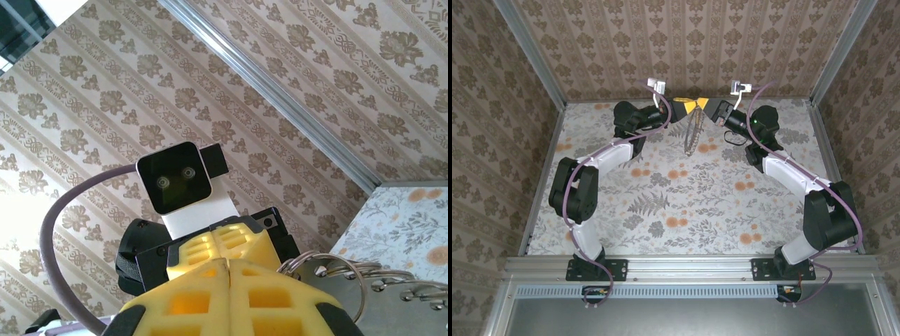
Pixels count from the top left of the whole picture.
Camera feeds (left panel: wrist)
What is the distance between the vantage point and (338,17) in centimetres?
46.7

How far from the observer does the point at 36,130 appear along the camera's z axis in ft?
2.245

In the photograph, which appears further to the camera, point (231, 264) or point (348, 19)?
point (348, 19)

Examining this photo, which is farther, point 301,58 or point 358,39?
point 301,58

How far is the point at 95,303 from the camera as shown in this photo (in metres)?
0.683

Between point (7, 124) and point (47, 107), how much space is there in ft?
0.325

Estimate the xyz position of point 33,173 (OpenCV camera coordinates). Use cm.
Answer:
(-48.3, 1.5, 67.8)

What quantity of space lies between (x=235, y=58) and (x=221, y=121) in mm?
179

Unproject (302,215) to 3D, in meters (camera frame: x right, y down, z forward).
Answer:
(0.218, 0.136, 0.785)

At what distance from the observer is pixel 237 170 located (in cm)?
76.5

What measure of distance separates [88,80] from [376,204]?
2.694ft

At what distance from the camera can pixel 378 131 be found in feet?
2.078

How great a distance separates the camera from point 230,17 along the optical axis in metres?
0.669

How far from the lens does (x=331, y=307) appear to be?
61mm

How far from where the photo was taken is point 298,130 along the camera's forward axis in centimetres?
80.1

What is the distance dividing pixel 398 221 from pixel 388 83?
0.302 meters

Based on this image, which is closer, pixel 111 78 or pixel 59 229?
pixel 59 229
